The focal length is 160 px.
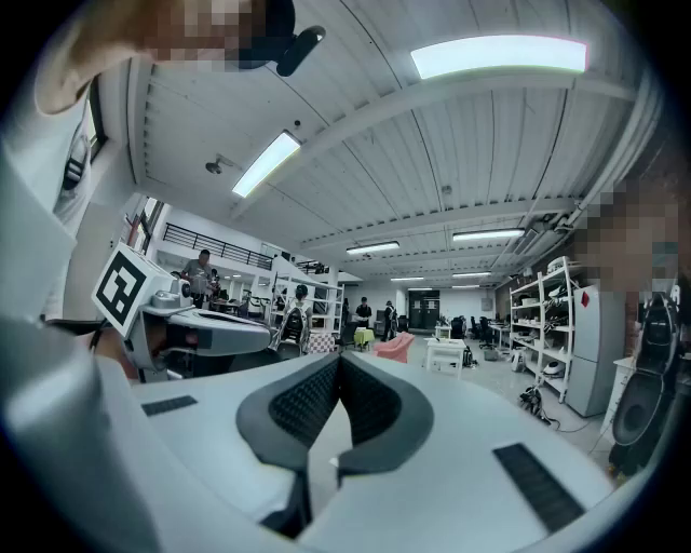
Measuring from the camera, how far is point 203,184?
1924 millimetres

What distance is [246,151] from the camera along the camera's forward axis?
58.25 inches

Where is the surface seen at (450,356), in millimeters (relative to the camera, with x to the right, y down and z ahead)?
(1760, 1371, 2177)

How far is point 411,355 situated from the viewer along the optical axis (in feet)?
13.622

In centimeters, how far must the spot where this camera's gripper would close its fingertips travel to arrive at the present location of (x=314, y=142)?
182.6

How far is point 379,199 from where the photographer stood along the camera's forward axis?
230.2cm

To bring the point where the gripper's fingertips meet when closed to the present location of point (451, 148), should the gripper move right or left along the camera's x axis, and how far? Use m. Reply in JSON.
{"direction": "right", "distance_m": 1.139}

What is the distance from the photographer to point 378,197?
7.389 feet

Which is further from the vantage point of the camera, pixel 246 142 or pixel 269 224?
pixel 269 224

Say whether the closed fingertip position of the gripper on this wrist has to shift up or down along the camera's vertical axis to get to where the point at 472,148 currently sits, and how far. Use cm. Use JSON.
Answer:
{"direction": "up", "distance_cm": 134.0}

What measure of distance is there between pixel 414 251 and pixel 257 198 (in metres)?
3.794

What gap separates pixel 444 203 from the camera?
212.9 cm

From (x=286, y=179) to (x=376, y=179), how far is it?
123.0cm

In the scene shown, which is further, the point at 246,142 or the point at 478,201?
the point at 478,201

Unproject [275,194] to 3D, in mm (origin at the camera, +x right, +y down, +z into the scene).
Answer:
(-1074, -1255, 2364)

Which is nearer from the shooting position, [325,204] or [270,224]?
[325,204]

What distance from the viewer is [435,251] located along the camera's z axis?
155.35 inches

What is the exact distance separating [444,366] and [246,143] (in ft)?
17.499

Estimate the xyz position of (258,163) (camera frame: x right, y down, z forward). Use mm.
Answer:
(-815, -1062, 1300)

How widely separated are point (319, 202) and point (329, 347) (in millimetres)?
2548

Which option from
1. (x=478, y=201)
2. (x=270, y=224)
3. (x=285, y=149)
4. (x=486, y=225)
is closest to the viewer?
(x=285, y=149)

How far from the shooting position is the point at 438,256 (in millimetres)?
3963

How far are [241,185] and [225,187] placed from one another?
0.900 metres

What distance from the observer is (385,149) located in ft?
4.750

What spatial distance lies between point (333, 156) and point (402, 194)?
3.664ft

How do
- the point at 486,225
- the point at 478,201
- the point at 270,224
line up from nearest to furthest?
the point at 478,201
the point at 486,225
the point at 270,224

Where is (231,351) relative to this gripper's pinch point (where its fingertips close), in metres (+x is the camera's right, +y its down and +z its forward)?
(-0.106, 0.027, 0.031)
